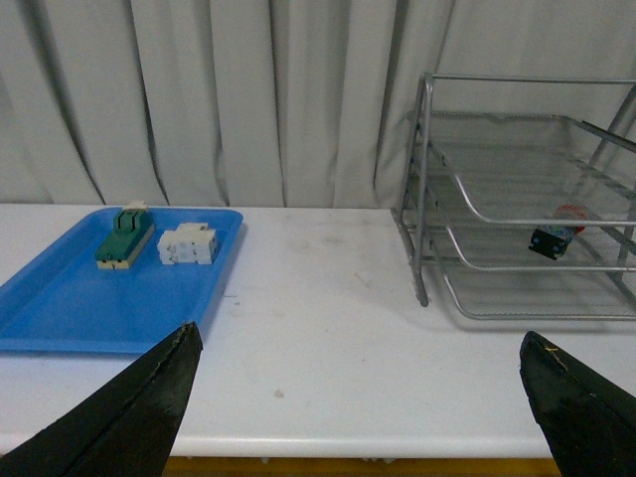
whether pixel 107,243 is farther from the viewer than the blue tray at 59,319 yes
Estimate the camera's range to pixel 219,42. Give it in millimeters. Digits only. 590
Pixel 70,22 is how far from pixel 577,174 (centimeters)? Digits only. 82.4
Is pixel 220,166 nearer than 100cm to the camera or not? yes
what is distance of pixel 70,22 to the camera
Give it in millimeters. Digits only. 583
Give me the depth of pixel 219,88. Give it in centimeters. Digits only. 63.1
